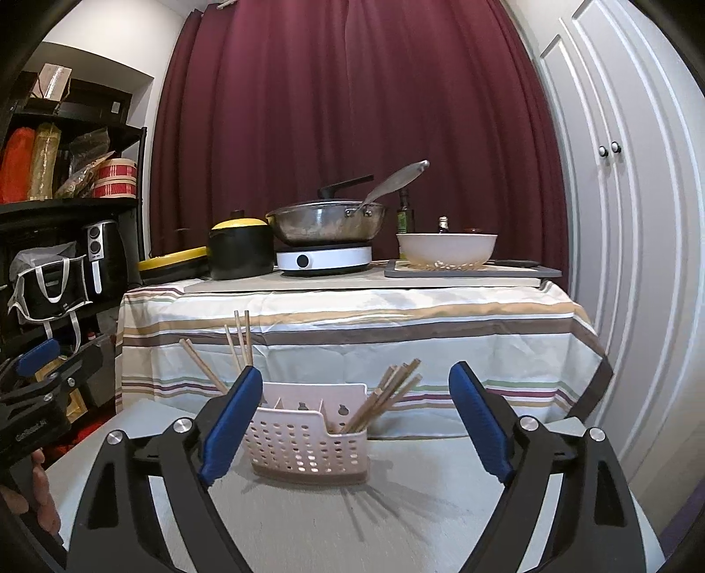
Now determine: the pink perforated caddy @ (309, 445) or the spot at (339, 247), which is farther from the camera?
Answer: When the pink perforated caddy @ (309, 445) and the spot at (339, 247) are compared by camera distance, the farther is the spot at (339, 247).
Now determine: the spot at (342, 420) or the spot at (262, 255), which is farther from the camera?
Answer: When the spot at (342, 420) and the spot at (262, 255) are compared by camera distance, the farther is the spot at (262, 255).
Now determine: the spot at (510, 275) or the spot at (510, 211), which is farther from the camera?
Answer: When the spot at (510, 275) and the spot at (510, 211) are compared by camera distance, the farther is the spot at (510, 211).
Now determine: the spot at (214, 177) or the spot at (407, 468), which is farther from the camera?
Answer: When the spot at (214, 177) and the spot at (407, 468) are compared by camera distance, the farther is the spot at (214, 177).
